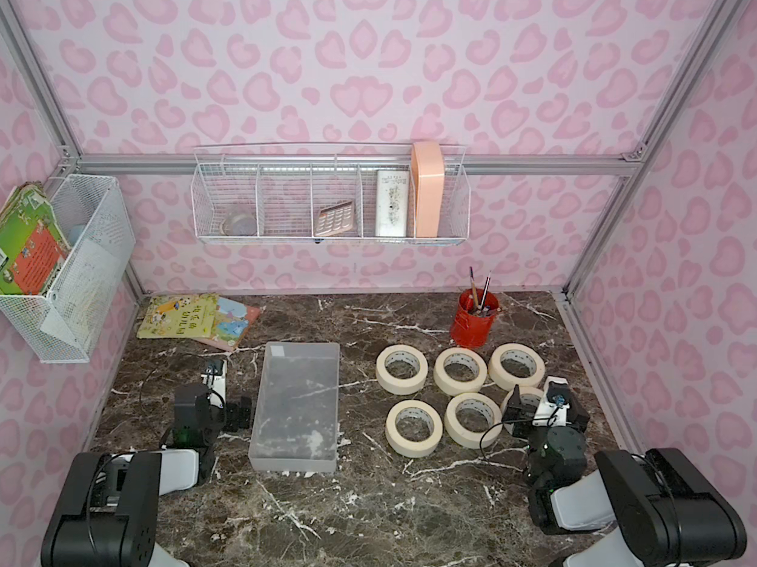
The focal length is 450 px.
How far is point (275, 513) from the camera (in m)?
0.862
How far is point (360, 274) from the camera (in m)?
1.236
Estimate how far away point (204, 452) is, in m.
0.728
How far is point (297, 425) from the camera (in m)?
0.988
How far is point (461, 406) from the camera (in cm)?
98.4
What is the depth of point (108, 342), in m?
1.139
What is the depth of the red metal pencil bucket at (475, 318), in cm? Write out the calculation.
Edges: (467, 348), (483, 288)
Actual size: about 15.3 cm
Size in pixels = sqrt((483 - 467)^2 + (348 - 288)^2) = 62 px
Depth = focal length * actual size / size in pixels = 450 * 15.3 / 62 = 111.0 cm
